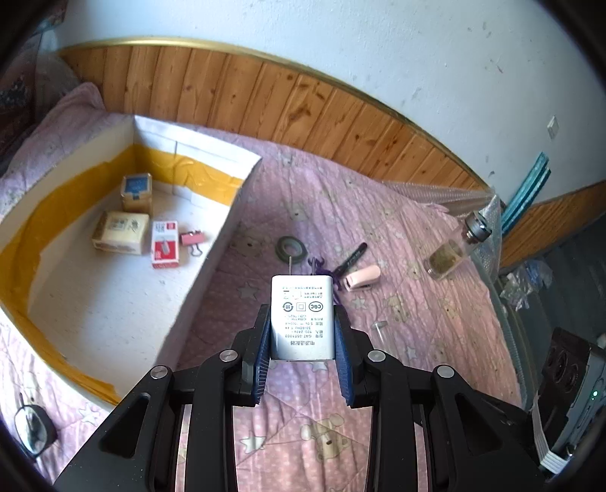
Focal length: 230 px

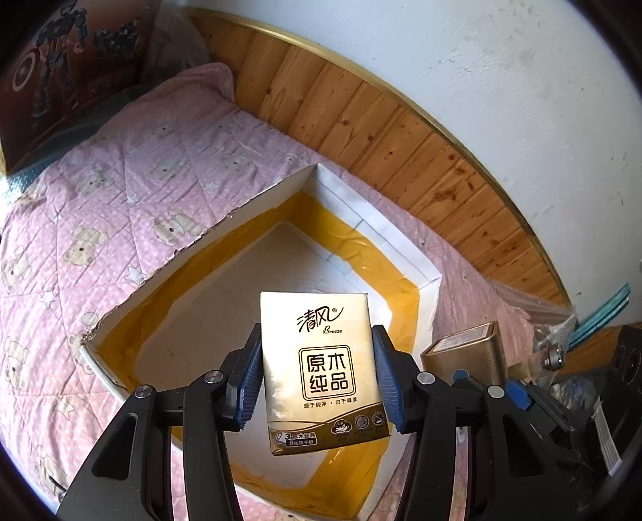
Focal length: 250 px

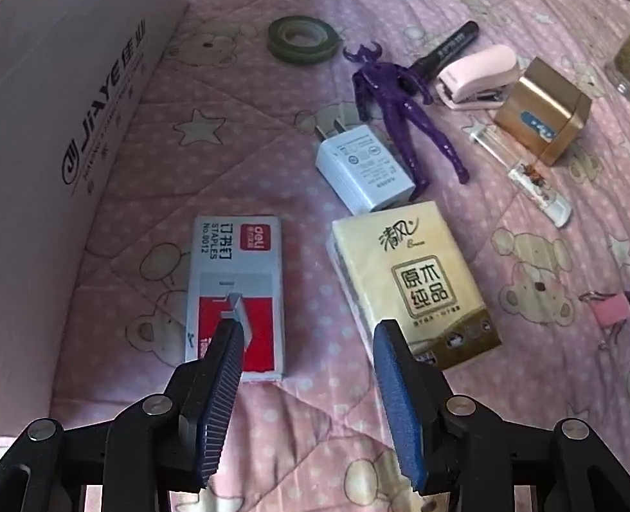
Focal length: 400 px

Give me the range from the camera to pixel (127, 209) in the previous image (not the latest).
10 in
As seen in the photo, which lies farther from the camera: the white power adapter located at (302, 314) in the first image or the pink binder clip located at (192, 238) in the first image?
the pink binder clip
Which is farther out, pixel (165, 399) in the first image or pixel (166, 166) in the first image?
pixel (166, 166) in the first image
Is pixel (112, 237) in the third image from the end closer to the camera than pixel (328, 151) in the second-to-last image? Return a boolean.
true
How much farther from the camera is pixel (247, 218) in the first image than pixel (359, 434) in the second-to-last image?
11 in
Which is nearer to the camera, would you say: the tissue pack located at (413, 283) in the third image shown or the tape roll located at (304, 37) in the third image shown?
the tissue pack
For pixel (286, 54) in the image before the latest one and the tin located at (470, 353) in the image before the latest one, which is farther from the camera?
pixel (286, 54) in the image before the latest one
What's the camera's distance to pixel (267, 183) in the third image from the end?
18 in
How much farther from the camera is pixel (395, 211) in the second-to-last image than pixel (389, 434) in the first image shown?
20 in
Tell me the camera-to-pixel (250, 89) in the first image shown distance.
18 in
